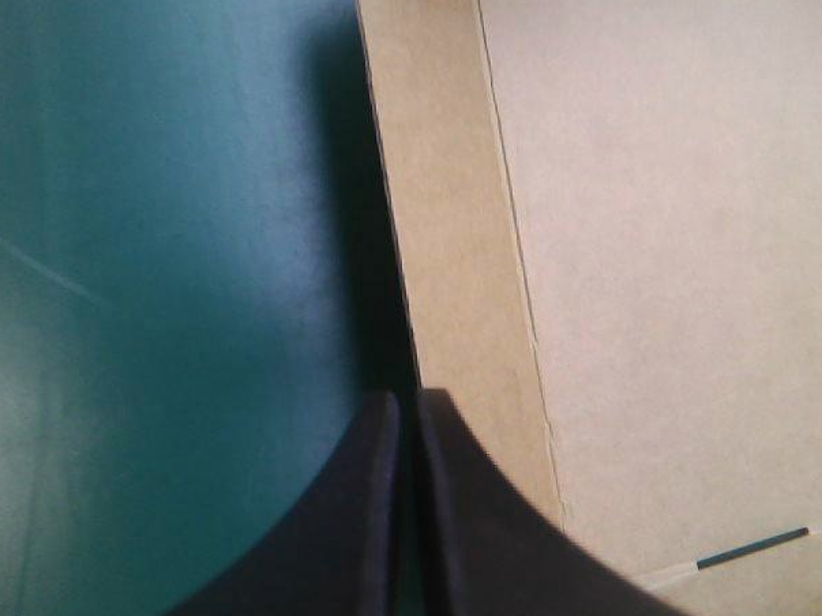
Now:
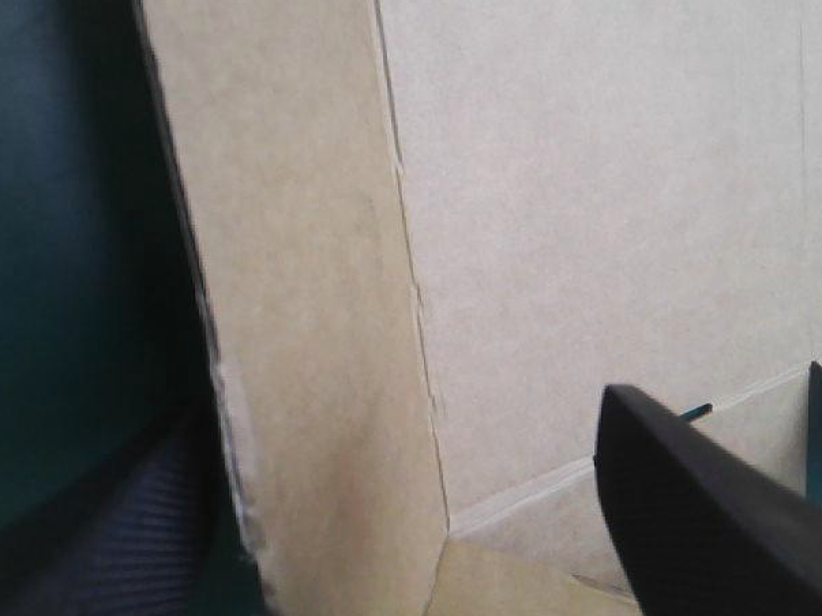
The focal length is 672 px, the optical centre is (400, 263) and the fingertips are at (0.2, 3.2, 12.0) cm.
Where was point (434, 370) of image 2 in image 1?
[563, 483]
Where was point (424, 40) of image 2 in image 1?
[551, 264]
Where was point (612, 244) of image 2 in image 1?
[704, 395]
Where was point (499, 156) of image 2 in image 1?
[607, 334]
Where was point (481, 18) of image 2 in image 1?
[591, 246]
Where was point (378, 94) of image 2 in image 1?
[519, 301]
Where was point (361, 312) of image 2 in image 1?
[507, 441]
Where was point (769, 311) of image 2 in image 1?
out of view
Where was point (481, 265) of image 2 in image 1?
[597, 409]
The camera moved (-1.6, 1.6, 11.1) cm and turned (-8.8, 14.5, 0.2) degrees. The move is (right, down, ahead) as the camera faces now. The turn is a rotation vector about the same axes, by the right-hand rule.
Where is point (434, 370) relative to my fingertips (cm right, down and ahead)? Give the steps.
Match in image 1: (563, 483)
Lens distortion: small
With the camera's turn undone = (563, 483) rotated by (8.8, -14.5, -0.2) degrees = (387, 368)
Parallax in x = 387 - 434 = -47 px
Pixels from centre = 387 - 400 = -13 px
Depth = (focal length * move right - pixels from centre * move ahead) / parallax = (672 * (-1.6) - (-13) * 11.1) / (-47) = (-1075.2 - (-144.3)) / (-47) = -930.9 / (-47) = 19.8 cm
Right of the camera = (x - centre x) * depth / focal length = (434 - 400) * 19.8 / 672 = 1.0 cm
Down from the camera = (y - centre y) * depth / focal length = (370 - 263) * 19.8 / 672 = 3.2 cm
Offset = (right, down, depth) - fingertips = (1.0, 3.2, 19.8) - (0.2, 3.2, 12.0) = (0.8, 0.0, 7.8) cm
Between the fingers? no
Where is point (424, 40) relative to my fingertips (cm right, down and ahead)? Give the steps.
Match in image 1: (551, 264)
Lens distortion: small
With the camera's turn undone = (551, 264) rotated by (8.8, -14.5, -0.2) degrees = (379, 160)
Parallax in y = 160 - 40 = 120 px
Pixels from centre = 160 - 263 = -103 px
Depth = (focal length * move down - pixels from centre * move ahead) / parallax = (672 * 1.6 - (-103) * 11.1) / 120 = (1075.2 - (-1143.3)) / 120 = 2218.5 / 120 = 18.5 cm
Right of the camera = (x - centre x) * depth / focal length = (424 - 400) * 18.5 / 672 = 0.7 cm
Down from the camera = (y - centre y) * depth / focal length = (40 - 263) * 18.5 / 672 = -6.1 cm
Offset = (right, down, depth) - fingertips = (0.7, -6.1, 18.5) - (0.2, 3.2, 12.0) = (0.5, -9.3, 6.5) cm
Between the fingers? no
